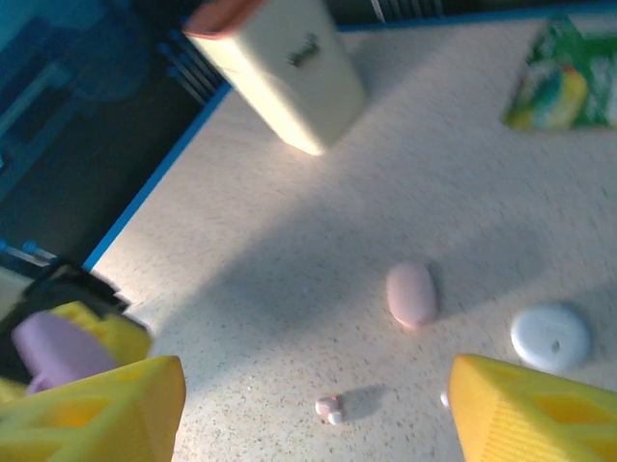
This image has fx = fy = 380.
1. Give me the depth of the pink-white earbud located at x=328, y=411.
approx. 33.0 cm
2. Depth of the point at x=143, y=231 from the viewer?
approx. 67.5 cm
3. Which of these is closer to the viewer: the point at x=160, y=174 or the point at x=544, y=311?
the point at x=544, y=311
4. Is the point at x=269, y=105 nearer the camera than the point at x=574, y=156 is? Answer yes or no.
no
5. Of the point at x=548, y=88 and the point at x=241, y=355, which lies nearer to the camera?
the point at x=548, y=88
6. Measure the straight-line distance from the pink-white earbud located at x=328, y=411 to the point at x=269, y=105.
approx. 35.9 cm
